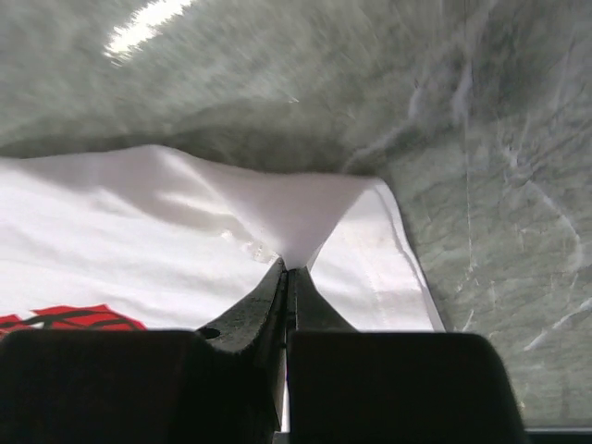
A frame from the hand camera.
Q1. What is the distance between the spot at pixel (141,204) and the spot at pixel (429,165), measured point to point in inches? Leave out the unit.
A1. 5.5

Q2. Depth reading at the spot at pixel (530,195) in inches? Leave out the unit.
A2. 5.9

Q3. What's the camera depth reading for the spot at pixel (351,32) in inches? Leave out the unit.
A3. 4.6

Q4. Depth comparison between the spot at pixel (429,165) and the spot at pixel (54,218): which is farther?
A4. spot at pixel (54,218)

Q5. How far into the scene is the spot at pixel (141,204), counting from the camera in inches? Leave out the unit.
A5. 7.3

